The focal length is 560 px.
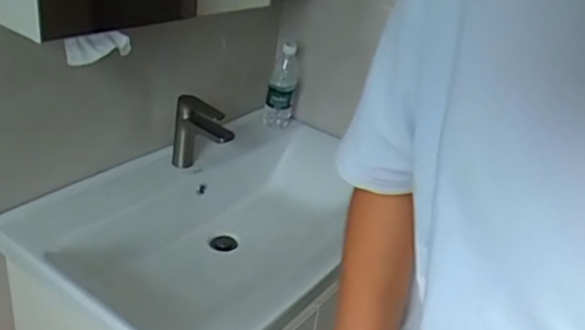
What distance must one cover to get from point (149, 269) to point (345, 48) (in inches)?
27.07

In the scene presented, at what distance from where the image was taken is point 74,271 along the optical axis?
963 millimetres

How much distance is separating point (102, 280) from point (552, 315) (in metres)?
0.882

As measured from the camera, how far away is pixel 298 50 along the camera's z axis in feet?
4.301

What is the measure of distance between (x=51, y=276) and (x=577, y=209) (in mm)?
836

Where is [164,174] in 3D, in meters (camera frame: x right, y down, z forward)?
(-0.269, 0.019, 1.170)

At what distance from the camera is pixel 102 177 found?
107.8 centimetres

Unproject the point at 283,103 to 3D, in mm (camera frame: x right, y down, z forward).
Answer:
(-23, -154, 1385)

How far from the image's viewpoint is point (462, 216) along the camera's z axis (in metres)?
0.299

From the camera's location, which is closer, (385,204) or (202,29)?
(385,204)

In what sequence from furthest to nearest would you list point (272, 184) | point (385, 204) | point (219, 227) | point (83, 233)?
point (272, 184) → point (219, 227) → point (83, 233) → point (385, 204)

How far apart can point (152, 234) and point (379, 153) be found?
2.555 feet

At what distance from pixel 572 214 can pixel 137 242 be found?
0.943 m

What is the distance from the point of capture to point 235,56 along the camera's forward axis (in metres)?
1.406

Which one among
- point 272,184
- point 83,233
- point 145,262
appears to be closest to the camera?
point 83,233

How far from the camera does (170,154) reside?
1207 mm

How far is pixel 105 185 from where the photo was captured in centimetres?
107.7

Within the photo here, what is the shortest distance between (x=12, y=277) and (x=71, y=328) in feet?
0.492

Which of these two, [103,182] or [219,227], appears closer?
[103,182]

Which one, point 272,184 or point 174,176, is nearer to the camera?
point 174,176

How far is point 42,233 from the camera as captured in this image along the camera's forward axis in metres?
0.942

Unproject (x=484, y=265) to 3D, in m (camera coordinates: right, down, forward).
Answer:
(0.100, 0.052, 0.289)

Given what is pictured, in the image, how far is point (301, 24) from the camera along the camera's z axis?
1282mm
